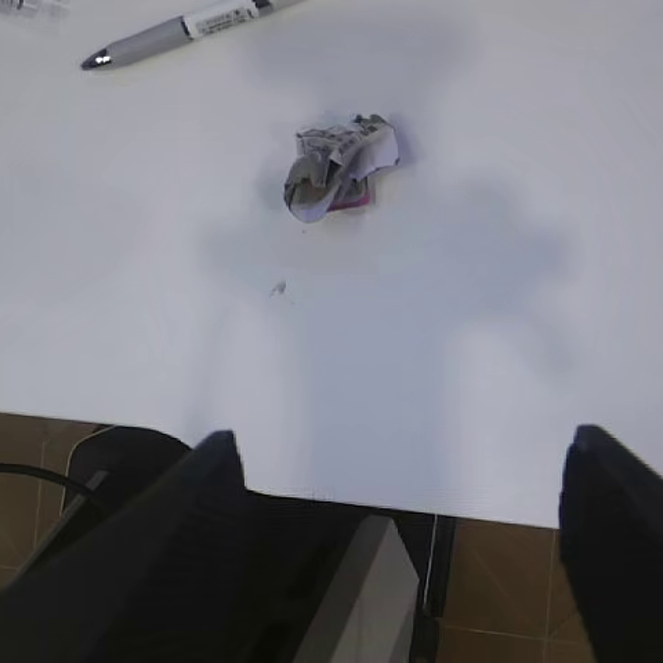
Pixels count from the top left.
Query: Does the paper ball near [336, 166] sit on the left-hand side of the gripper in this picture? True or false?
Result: true
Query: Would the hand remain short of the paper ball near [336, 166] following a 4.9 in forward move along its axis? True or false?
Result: true
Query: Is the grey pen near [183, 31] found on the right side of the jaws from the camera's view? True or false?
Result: false
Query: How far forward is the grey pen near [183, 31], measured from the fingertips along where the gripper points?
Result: 9.8 in
